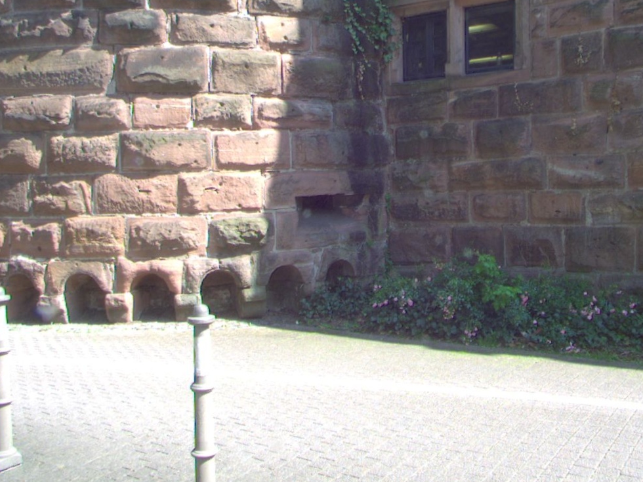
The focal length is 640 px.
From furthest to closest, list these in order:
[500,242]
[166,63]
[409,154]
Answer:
[409,154], [500,242], [166,63]

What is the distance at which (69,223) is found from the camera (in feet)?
23.0

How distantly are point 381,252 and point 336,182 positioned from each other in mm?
1083

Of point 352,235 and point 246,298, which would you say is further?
point 352,235

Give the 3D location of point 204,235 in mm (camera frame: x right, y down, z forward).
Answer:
(-1240, -56, 7037)

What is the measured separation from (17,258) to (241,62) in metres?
3.14

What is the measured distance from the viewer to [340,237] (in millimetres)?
7597

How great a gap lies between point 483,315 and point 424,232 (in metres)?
1.80

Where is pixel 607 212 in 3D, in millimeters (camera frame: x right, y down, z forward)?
(3018, -292, 6571)

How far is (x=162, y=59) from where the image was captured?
6.84 m

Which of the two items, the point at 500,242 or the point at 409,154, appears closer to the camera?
the point at 500,242

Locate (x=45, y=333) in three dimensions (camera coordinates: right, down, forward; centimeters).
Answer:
(-276, 89, 678)

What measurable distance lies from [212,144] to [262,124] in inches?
22.8

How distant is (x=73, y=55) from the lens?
6.89 m

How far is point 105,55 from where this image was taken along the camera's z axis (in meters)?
6.83

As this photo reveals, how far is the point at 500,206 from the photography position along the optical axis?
7206 mm

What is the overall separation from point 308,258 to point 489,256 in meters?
2.05

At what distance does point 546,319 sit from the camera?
6.18 m

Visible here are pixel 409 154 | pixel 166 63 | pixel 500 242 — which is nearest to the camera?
pixel 166 63

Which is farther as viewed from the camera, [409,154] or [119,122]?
[409,154]

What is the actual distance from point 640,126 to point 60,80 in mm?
6022

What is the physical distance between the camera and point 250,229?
23.1 ft

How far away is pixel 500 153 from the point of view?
7.19m
